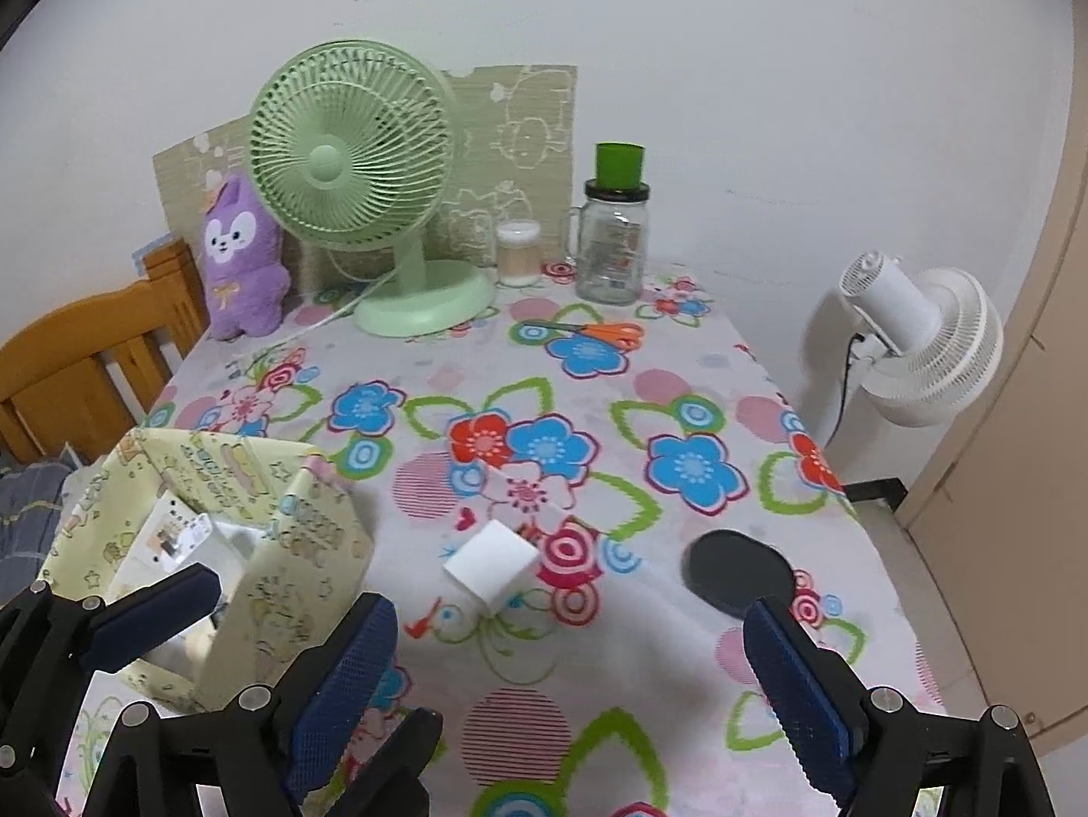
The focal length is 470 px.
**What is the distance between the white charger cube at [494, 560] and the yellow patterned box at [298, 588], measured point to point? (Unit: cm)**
11.2 centimetres

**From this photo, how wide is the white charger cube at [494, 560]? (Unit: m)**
0.044 metres

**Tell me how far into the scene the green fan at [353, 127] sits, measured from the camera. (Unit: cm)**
27.5 centimetres

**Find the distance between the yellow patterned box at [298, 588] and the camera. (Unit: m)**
0.204 metres

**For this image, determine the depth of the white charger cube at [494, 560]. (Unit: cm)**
26.6 centimetres

